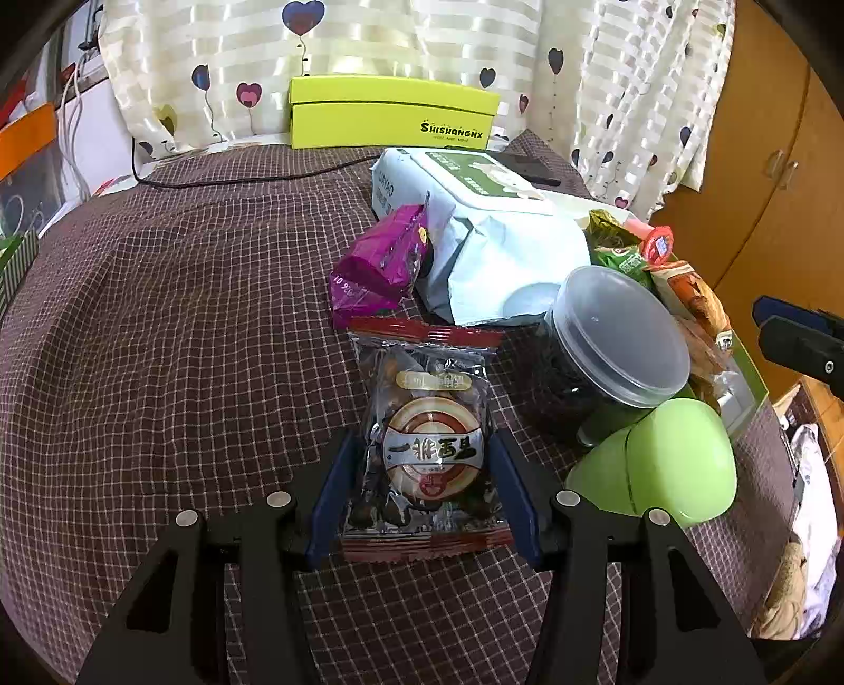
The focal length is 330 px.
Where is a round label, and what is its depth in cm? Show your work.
Location: (432, 438)
Endpoints: (383, 448), (482, 448)
Size in the image = 482 - 383 = 99 px
Physical size: about 3.5 cm
Depth = focal length * physical size / size in the image = 330 * 3.5 / 99 = 11.7 cm
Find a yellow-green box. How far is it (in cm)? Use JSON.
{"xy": [335, 110], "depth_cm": 29.1}
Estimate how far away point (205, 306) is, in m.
0.152
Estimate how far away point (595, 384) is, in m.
0.103
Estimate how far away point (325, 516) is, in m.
0.076
